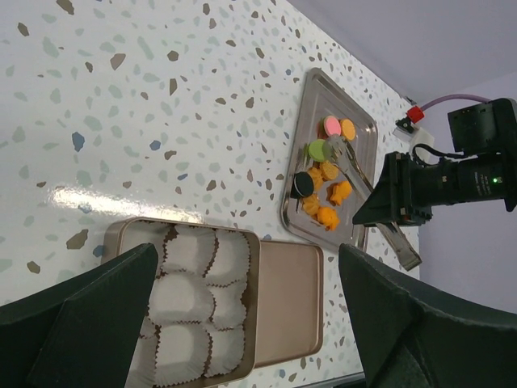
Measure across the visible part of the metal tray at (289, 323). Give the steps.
Actual size ~ 18.8 cm
Edge pixels: (288, 359), (293, 243)
Size in pixels = sqrt((293 - 288)**2 + (359 - 243)**2) = 116 px
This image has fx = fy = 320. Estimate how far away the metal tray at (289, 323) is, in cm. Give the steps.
Distance = focal length * actual size / size in pixels = 320 * 18.8 / 116 = 51.9 cm
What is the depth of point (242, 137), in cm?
50.1
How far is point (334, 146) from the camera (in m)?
0.562
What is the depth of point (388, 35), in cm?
71.9
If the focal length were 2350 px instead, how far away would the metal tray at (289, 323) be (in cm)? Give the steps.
Distance = focal length * actual size / size in pixels = 2350 * 18.8 / 116 = 380.9 cm
